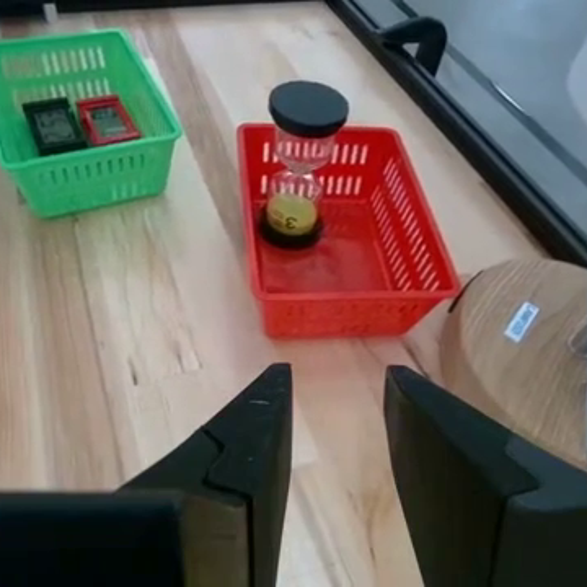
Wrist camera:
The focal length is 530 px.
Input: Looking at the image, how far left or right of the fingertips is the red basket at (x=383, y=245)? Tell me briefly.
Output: 6 centimetres to the right.
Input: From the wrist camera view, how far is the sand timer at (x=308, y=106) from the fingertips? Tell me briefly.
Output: Close to 23 centimetres.
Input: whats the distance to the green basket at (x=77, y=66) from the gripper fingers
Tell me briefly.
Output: My estimate: 41 centimetres.
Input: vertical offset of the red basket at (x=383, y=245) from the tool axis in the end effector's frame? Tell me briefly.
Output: Move 4 centimetres down.
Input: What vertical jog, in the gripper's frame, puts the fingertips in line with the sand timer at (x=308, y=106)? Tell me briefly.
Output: You'd move 5 centimetres up.
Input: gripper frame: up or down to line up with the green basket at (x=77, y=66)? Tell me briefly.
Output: You'd move up.
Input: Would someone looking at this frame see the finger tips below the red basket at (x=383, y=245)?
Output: Yes.
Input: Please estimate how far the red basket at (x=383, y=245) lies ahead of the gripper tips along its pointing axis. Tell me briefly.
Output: Roughly 27 centimetres ahead of the tips.
